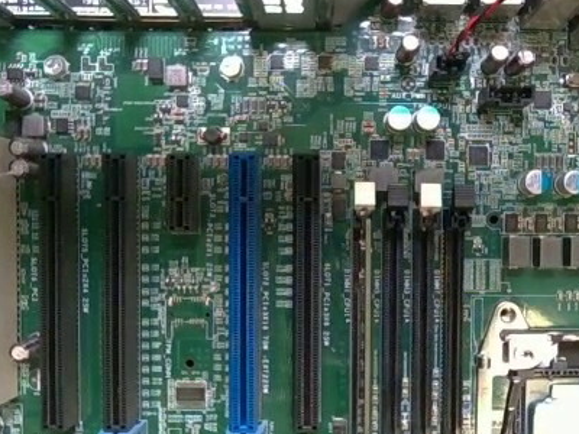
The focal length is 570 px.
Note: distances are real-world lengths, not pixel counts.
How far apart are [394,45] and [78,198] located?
11.8 cm

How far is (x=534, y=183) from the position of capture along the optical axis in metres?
0.180

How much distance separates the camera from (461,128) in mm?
191

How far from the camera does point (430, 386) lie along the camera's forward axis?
0.187 metres

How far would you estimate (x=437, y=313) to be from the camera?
0.188m

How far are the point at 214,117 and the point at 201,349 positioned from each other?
0.078m

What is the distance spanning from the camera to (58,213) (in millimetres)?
193

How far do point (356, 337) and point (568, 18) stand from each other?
12.5 centimetres

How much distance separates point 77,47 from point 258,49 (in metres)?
0.061

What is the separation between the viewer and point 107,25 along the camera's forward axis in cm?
19.9

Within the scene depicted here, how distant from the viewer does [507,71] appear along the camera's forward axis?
0.612 feet

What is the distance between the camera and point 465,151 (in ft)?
0.624

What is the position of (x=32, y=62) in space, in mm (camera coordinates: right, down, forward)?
(-86, -52, 202)

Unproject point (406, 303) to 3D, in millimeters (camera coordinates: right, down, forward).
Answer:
(40, 29, 189)

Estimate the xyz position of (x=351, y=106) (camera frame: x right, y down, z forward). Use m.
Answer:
(0.021, -0.037, 0.194)

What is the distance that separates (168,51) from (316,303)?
9.8 centimetres

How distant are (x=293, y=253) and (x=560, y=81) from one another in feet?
0.356

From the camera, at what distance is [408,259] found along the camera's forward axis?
0.189 meters
